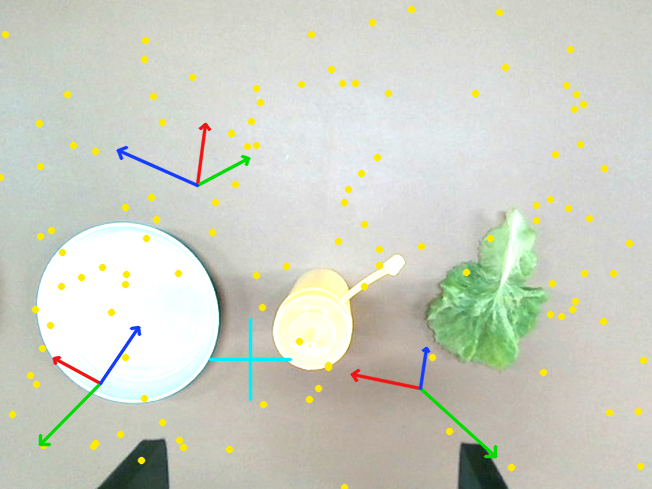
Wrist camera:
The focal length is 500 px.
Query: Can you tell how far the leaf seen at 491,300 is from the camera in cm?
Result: 53.4
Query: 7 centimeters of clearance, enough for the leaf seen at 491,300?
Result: No
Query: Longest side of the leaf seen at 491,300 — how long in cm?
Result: 16.2
